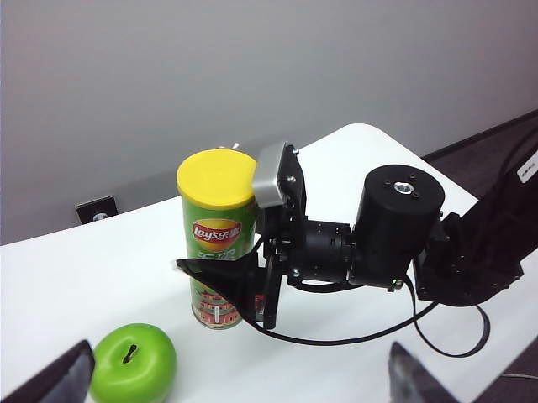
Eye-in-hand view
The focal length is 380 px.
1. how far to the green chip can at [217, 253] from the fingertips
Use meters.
0.237 meters, roughly.
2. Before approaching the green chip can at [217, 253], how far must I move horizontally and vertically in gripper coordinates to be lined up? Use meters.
Shift 0.043 meters left and 0.118 meters down.
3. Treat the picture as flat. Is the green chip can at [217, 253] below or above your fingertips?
In the picture, the green chip can at [217, 253] is above the fingertips.
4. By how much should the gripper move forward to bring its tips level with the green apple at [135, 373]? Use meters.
0.155 meters ahead.
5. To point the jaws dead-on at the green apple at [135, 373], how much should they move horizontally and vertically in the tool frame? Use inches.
It's 4.5 inches left and 8.4 inches down in the gripper's frame.
